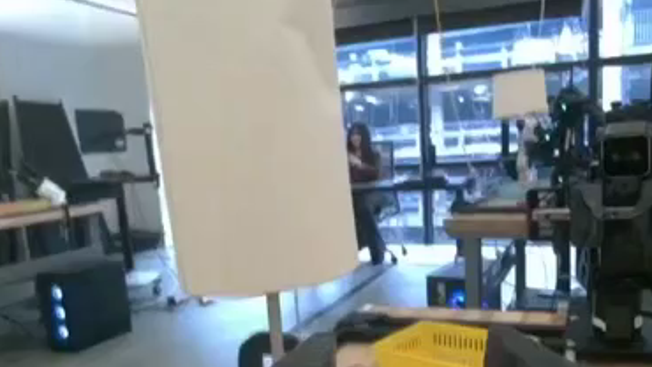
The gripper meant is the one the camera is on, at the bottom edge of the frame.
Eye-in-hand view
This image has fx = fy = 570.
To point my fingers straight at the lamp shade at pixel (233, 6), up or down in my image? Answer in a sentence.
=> Head up to aim at the lamp shade at pixel (233, 6).
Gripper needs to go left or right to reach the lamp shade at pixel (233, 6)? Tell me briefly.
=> Left, judging by the image.
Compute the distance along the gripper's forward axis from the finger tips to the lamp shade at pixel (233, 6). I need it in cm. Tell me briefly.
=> The lamp shade at pixel (233, 6): 33.6 cm.
